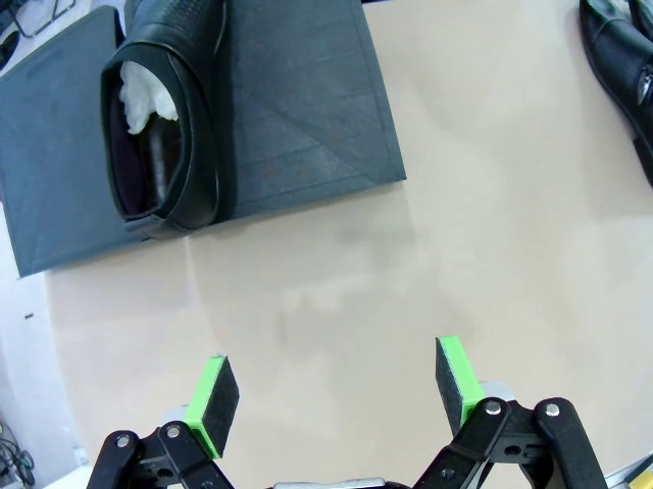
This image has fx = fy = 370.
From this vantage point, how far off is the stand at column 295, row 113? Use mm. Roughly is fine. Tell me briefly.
Estimated at 278 mm.

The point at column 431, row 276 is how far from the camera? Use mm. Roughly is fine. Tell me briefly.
The depth is 334 mm.

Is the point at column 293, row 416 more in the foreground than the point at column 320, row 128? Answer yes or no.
No.

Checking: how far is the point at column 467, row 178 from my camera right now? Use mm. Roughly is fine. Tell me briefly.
Roughly 334 mm.

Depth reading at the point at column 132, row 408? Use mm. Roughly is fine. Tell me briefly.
It's about 367 mm away.

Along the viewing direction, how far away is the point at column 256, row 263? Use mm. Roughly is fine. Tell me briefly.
About 355 mm from the camera.

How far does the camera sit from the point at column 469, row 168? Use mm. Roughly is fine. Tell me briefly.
Maybe 334 mm.

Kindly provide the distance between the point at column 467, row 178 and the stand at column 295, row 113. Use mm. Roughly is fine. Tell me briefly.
Around 173 mm.

